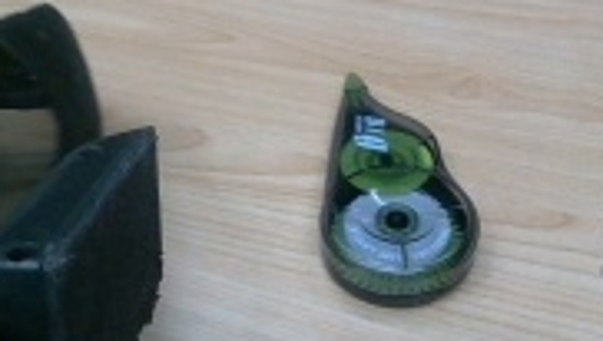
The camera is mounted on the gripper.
**Question:** Which has the lower depth value, the spot at pixel (270,140) or the green correction-tape dispenser at pixel (385,203)?
(A) the green correction-tape dispenser at pixel (385,203)
(B) the spot at pixel (270,140)
**Answer:** (A) the green correction-tape dispenser at pixel (385,203)

**Question:** Which has the lower depth value, the spot at pixel (120,67) or the spot at pixel (38,329)?
(A) the spot at pixel (38,329)
(B) the spot at pixel (120,67)
**Answer:** (A) the spot at pixel (38,329)

**Question:** Which has the lower depth value, the spot at pixel (101,160) or the spot at pixel (306,14)?
(A) the spot at pixel (306,14)
(B) the spot at pixel (101,160)
**Answer:** (B) the spot at pixel (101,160)

**Question:** Which has the lower depth value, the spot at pixel (1,64) or the spot at pixel (518,38)?
(A) the spot at pixel (1,64)
(B) the spot at pixel (518,38)
**Answer:** (A) the spot at pixel (1,64)

**Question:** Straight-line distance, the spot at pixel (120,67) to the green correction-tape dispenser at pixel (385,203)?
(A) 27.5 centimeters
(B) 14.2 centimeters
**Answer:** (B) 14.2 centimeters

